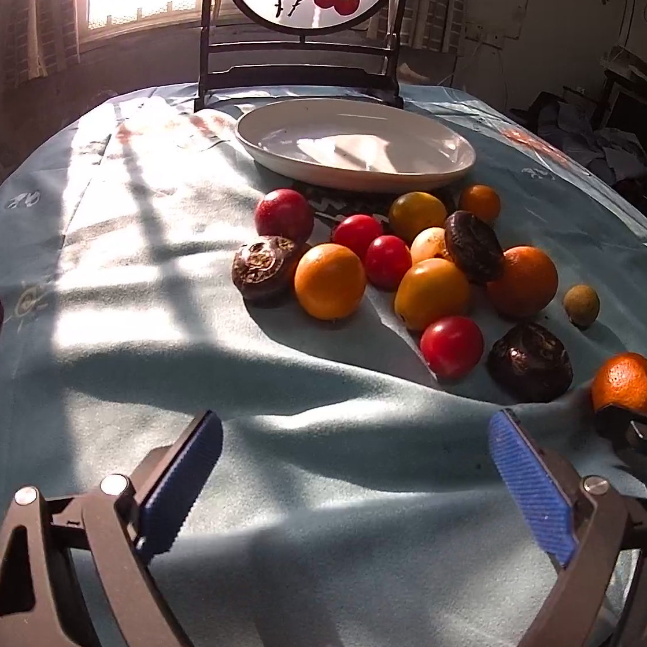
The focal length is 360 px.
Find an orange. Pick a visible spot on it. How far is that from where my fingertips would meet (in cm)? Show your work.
Where the fingertips would meet: at (353, 405), depth ≈ 13.1 cm
Orange: at (330, 278), depth ≈ 17.5 cm
Forward = object depth - fingertip depth = 17.5 - 13.1 = 4.4 cm
Right of the fingertips ≈ -1.2 cm
Down from the fingertips ≈ -5.2 cm
Distance = √(forward² + right² + down²) = √(4.4² + (-1.2)² + (-5.2)²) = 6.9 cm
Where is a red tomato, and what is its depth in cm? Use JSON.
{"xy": [452, 344], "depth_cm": 16.3}
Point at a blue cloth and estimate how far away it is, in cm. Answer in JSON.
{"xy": [355, 547], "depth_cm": 10.5}
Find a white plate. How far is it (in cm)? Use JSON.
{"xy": [352, 145], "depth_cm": 37.1}
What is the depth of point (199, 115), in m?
0.42
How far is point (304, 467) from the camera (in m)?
0.13
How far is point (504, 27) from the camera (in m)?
1.00
